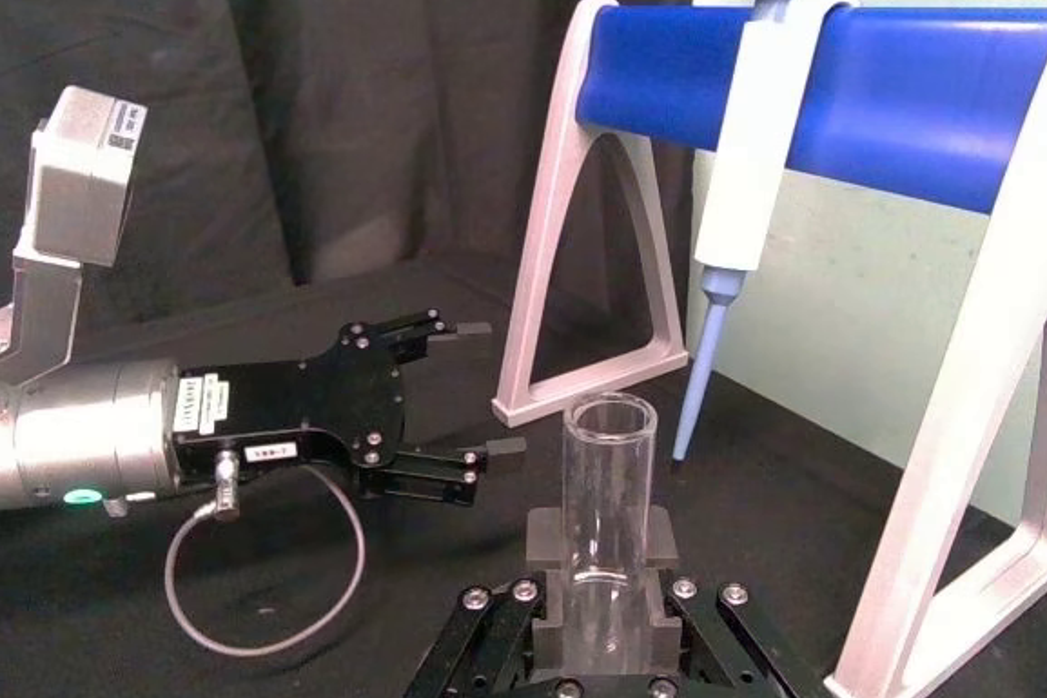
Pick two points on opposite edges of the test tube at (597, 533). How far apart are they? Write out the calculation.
True size ~ 1.6 cm
Opposite edges: (565, 533), (645, 533)
Size in the image = 645 - 565 = 80 px
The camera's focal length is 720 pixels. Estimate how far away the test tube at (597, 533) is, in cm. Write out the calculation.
Distance = focal length * true size / size in the image = 720 * 1.6 / 80 = 14.4 cm
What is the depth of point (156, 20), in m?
0.59
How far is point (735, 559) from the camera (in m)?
0.40
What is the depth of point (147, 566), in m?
0.39
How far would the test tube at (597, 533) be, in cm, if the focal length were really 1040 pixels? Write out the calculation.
Distance = focal length * true size / size in the image = 1040 * 1.6 / 80 = 20.8 cm
